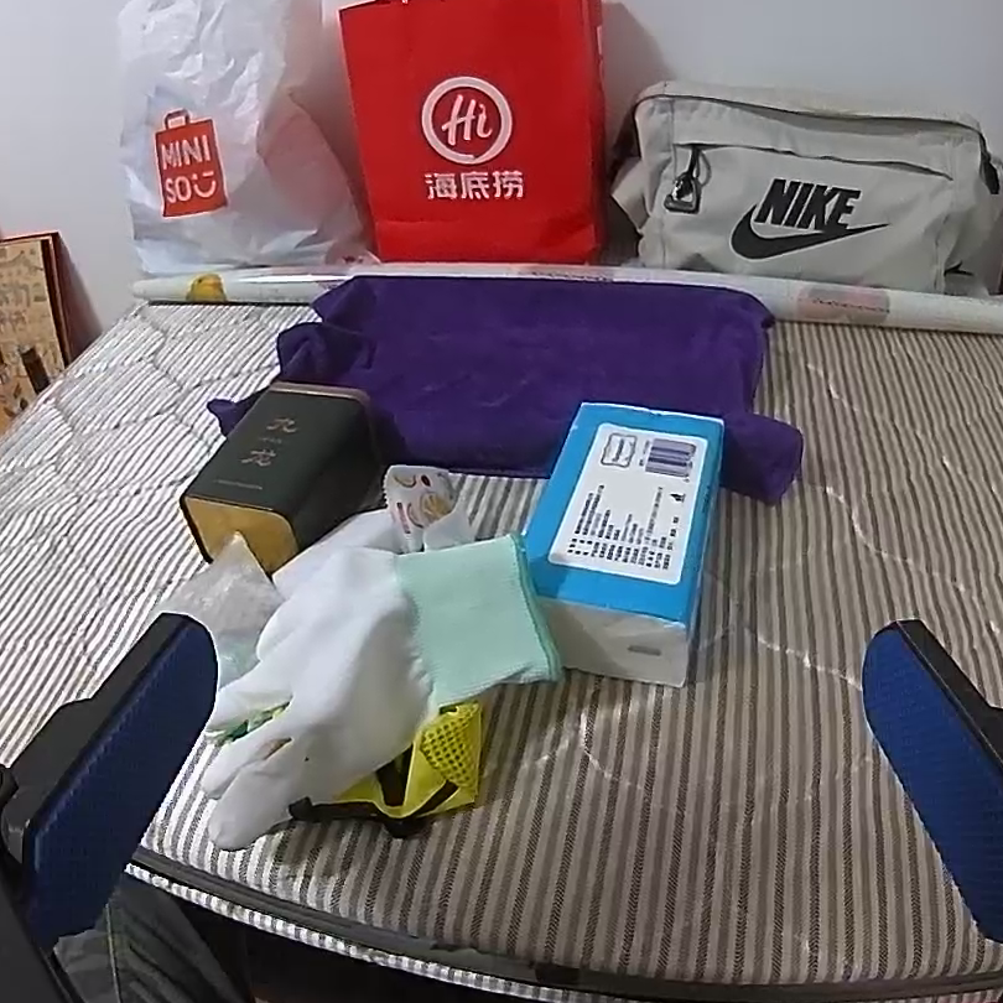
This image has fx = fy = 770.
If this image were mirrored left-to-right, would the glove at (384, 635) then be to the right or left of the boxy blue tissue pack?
Right.
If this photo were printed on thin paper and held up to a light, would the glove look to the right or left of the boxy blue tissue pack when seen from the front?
Left.
